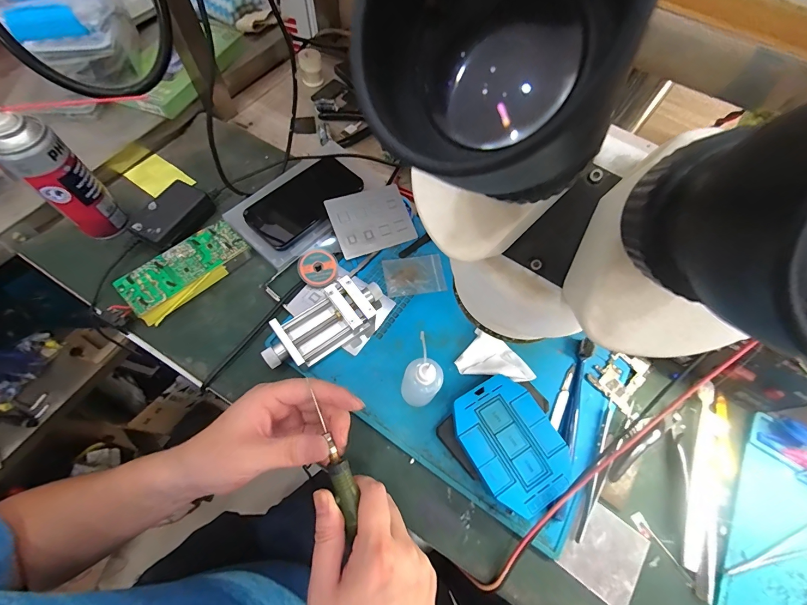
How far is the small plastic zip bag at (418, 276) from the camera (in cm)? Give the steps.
Edges: (384, 280), (443, 272)
Actual span ≈ 7.4 cm
Span in pixels = √((443 − 384)² + (280 − 272)²) = 60 px
Focal length ≈ 350 px
Depth = focal length × actual span ÷ span in pixels = 350 × 7.4 ÷ 60 = 43.2 cm
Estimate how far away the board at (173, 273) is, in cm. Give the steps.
Edges: (130, 308), (235, 231)
Actual span ≈ 15.1 cm
Span in pixels = √((235 − 130)² + (308 − 231)²) = 130 px
Depth = focal length × actual span ÷ span in pixels = 350 × 15.1 ÷ 130 = 40.7 cm
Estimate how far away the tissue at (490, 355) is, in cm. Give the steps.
Edges: (466, 348), (532, 380)
Actual span ≈ 8.2 cm
Span in pixels = √((532 − 466)² + (380 − 348)²) = 73 px
Depth = focal length × actual span ÷ span in pixels = 350 × 8.2 ÷ 73 = 39.3 cm
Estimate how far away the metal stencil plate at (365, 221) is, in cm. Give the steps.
Edges: (334, 231), (406, 207)
Actual span ≈ 9.8 cm
Span in pixels = √((406 − 334)² + (231 − 207)²) = 76 px
Depth = focal length × actual span ÷ span in pixels = 350 × 9.8 ÷ 76 = 45.1 cm
